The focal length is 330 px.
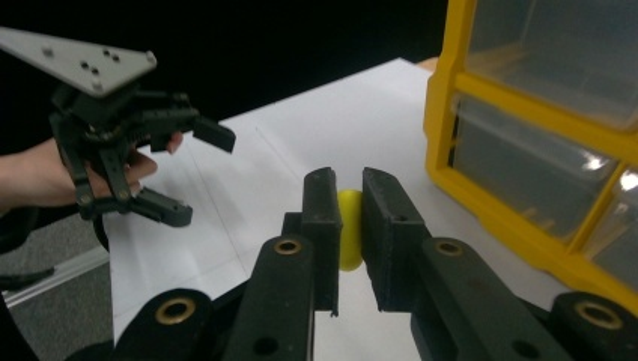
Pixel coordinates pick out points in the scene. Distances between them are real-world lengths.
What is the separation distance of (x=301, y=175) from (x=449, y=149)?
6.22 inches

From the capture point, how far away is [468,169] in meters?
0.30

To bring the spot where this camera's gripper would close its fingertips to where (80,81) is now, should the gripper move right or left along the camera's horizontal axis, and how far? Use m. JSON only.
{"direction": "left", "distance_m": 0.169}

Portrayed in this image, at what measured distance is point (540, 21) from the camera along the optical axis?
194 mm

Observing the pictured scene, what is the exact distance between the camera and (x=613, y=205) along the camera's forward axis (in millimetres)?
193

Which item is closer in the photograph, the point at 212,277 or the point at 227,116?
the point at 212,277

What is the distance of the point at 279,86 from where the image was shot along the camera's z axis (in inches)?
50.70

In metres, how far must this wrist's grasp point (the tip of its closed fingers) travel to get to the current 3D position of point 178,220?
0.17

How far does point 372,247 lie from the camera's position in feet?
0.28

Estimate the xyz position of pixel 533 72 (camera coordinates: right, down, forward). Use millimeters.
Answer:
(138, -69, 208)

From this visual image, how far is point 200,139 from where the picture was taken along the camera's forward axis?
31.4 cm

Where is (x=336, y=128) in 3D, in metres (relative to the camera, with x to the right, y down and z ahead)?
(0.024, -0.068, 0.436)

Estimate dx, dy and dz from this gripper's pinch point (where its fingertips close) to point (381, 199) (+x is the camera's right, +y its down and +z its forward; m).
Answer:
(0.008, -0.002, -0.027)

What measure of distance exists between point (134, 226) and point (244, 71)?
96.3 cm

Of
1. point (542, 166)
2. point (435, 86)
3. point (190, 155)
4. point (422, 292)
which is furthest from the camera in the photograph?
point (190, 155)

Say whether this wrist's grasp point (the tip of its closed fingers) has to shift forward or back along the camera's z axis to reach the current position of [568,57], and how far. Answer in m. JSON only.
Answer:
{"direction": "forward", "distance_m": 0.076}

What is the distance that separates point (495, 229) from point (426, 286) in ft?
0.80

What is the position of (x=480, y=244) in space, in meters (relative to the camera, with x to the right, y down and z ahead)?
(0.137, 0.055, 0.276)

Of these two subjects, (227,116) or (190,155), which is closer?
(190,155)

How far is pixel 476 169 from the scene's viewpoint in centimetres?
28.8

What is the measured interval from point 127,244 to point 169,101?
146 mm

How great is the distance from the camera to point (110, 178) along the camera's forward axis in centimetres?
23.6

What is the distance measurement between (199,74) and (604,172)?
115.4 centimetres

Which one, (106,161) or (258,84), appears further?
(258,84)

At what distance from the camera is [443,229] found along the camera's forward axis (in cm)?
29.2

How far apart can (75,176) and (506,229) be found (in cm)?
32.5

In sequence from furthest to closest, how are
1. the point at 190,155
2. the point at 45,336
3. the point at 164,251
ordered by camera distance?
the point at 45,336, the point at 190,155, the point at 164,251
